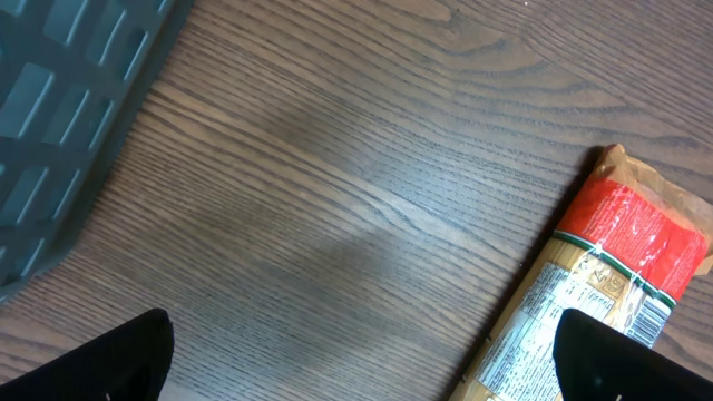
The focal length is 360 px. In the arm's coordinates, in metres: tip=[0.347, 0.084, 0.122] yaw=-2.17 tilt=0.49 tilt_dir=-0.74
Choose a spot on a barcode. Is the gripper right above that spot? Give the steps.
Barcode: at (644, 329)
Where the gripper would land: (340, 260)
Gap right in the image ≈ 0.174 m
Gap up in the image ≈ -0.037 m
Image right, in the arm's axes = (cos(yaw), sin(yaw)) = (cos(-2.17), sin(-2.17)) = (-0.564, -0.826)
Image up, in the arm's axes = (-sin(yaw), cos(yaw)) = (0.826, -0.564)
Move = gap right * image right + gap up * image up = 0.174 * (-0.564, -0.826) + (-0.037) * (0.826, -0.564) = (-0.129, -0.123) m
Goal = tip + move = (0.347, 0.084) + (-0.129, -0.123) = (0.218, -0.039) m
Distance to move = sqrt((-0.129)^2 + (-0.123)^2) = 0.178 m
Lined up (within 0.02 m)? 0.178 >= 0.02, so no
